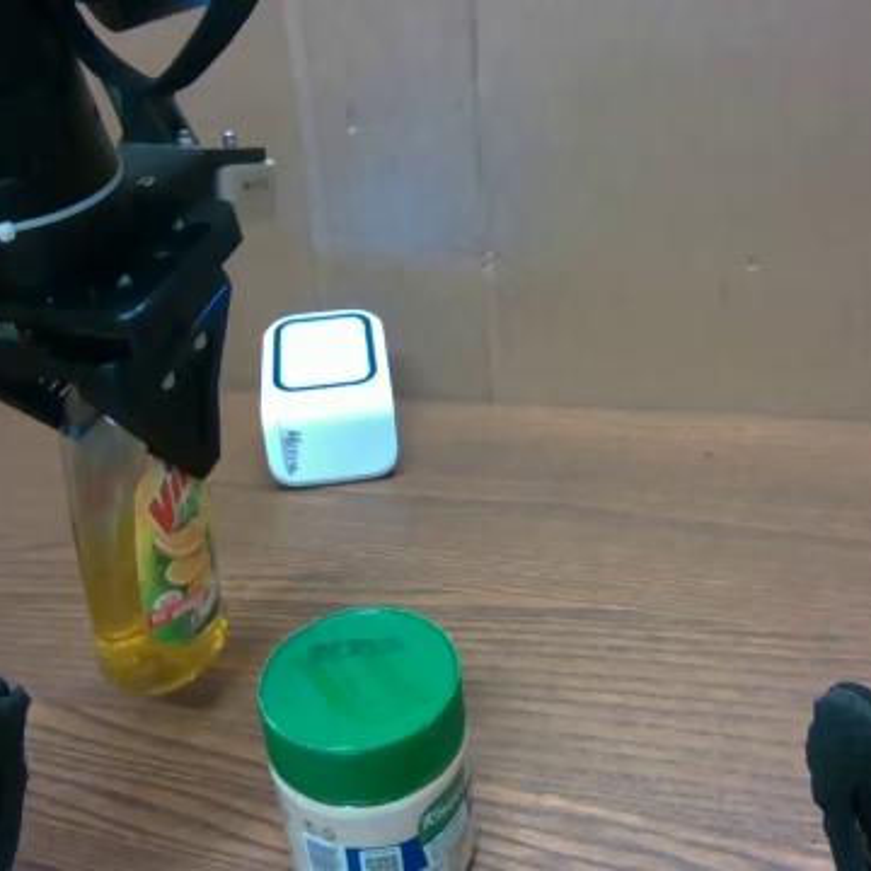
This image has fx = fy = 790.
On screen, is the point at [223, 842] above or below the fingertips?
below

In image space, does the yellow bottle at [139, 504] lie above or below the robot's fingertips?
above

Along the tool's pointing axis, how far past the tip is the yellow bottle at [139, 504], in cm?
18.2 cm

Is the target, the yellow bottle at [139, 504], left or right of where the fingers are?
left

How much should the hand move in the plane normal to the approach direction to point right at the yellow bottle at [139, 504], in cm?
left by 11.2 cm, then down by 7.5 cm

